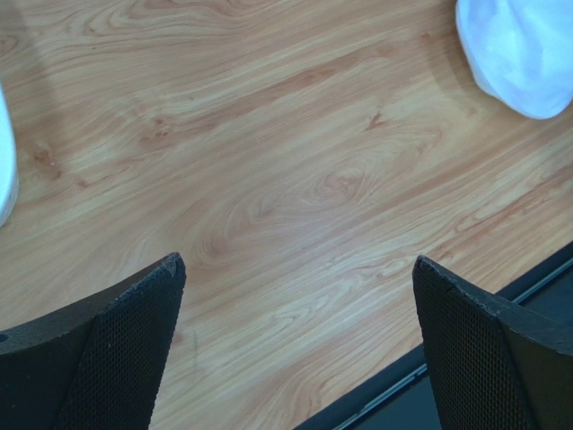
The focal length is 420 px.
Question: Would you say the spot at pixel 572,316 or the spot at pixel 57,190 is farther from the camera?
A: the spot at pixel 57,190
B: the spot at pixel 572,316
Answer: B

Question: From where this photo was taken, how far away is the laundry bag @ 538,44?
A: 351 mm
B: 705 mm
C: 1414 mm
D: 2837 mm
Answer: A

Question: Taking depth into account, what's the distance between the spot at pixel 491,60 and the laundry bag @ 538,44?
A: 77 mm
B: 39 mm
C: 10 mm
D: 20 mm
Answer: B

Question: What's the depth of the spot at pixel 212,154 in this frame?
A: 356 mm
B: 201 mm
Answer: A

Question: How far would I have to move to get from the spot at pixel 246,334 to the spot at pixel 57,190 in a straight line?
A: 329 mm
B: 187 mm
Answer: B

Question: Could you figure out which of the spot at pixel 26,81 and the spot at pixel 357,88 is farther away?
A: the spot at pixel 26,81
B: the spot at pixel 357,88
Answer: B

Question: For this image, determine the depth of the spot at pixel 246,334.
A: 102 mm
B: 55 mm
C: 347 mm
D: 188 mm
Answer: C

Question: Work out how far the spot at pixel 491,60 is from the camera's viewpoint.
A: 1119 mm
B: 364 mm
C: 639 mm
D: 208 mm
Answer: B

